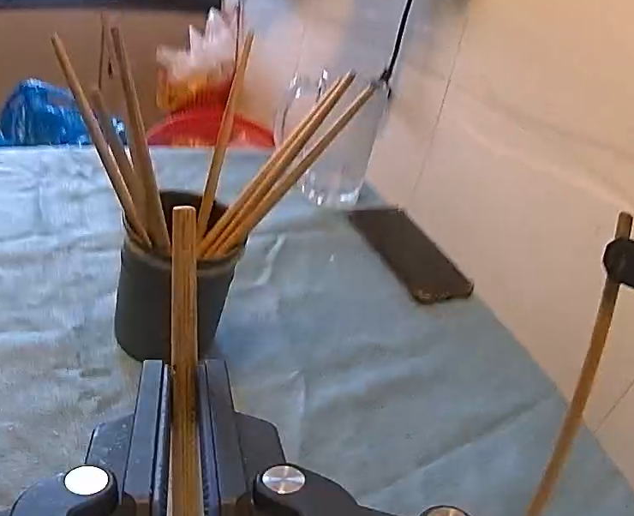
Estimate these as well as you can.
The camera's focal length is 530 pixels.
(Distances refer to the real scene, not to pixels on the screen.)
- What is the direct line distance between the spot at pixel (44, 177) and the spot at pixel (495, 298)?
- About 583 mm apart.
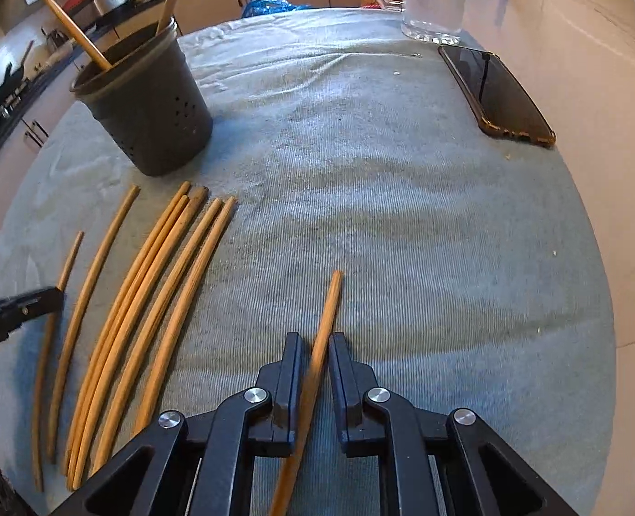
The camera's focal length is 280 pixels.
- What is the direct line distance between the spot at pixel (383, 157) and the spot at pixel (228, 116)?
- About 129 mm apart.
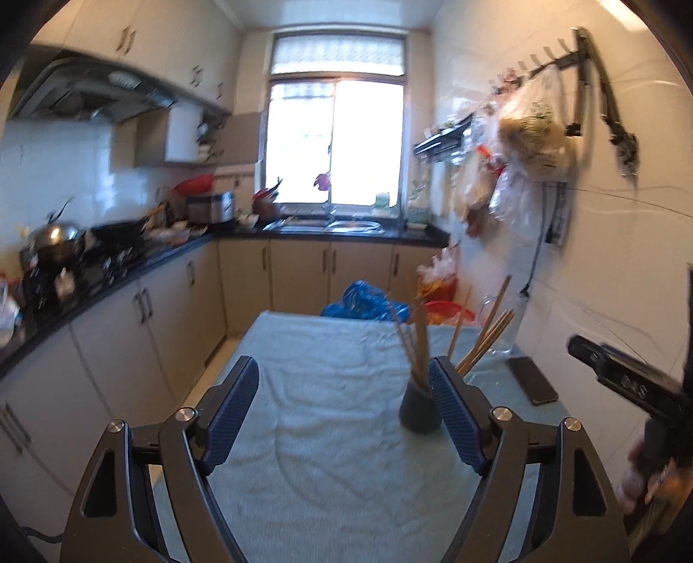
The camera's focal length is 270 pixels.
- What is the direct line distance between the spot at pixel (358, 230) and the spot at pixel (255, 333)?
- About 1131 mm apart.
